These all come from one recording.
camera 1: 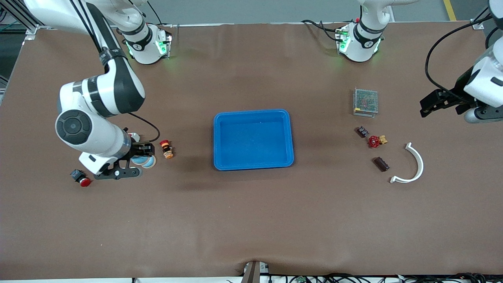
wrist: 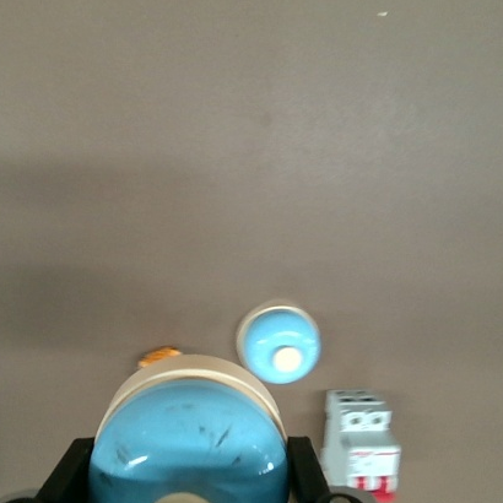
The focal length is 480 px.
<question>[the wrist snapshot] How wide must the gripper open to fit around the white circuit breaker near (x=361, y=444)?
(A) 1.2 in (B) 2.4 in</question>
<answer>(B) 2.4 in</answer>
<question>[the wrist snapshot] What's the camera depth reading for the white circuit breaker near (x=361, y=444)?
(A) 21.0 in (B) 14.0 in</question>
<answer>(B) 14.0 in</answer>
